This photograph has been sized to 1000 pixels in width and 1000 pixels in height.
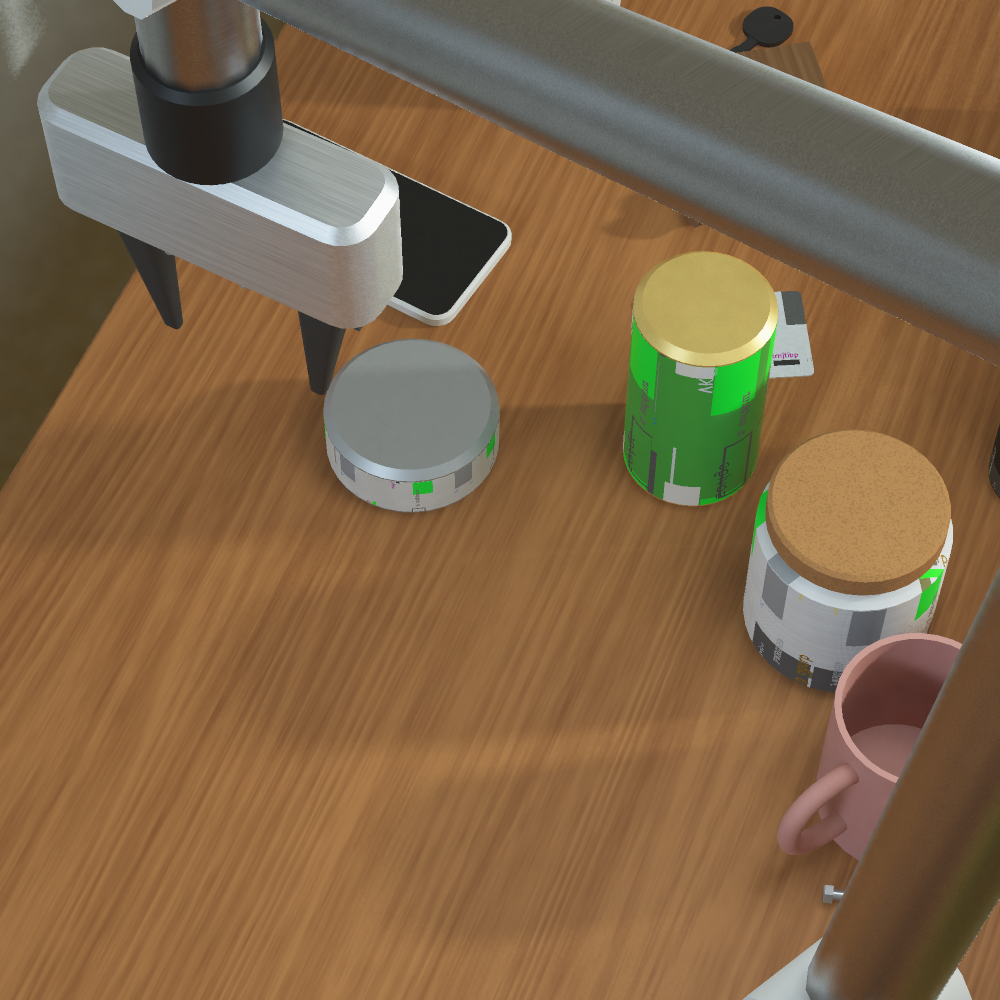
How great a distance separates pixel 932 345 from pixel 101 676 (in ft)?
1.471

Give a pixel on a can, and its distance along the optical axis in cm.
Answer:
[698,377], 117.8 cm

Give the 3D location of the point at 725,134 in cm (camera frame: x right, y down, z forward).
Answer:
(5.4, -8.8, 63.1)

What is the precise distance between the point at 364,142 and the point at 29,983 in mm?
499

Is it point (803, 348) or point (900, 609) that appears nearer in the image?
point (900, 609)

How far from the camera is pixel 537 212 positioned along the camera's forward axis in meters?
1.373

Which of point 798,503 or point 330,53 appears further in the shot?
point 330,53

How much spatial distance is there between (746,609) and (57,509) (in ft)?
1.105

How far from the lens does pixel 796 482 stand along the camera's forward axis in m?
1.159

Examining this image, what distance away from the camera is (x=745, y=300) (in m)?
1.186

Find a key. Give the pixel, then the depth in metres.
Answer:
(765, 29), 1.441 metres

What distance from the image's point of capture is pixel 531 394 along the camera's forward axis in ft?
4.290

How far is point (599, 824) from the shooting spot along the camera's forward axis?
1.176 meters

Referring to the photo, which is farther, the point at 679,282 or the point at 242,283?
the point at 679,282

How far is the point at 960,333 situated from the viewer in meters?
0.581

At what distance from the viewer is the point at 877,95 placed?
141.9 centimetres

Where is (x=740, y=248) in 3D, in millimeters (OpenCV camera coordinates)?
(125, -131, 1360)

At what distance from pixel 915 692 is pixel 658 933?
159mm

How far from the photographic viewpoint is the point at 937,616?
1.236 m
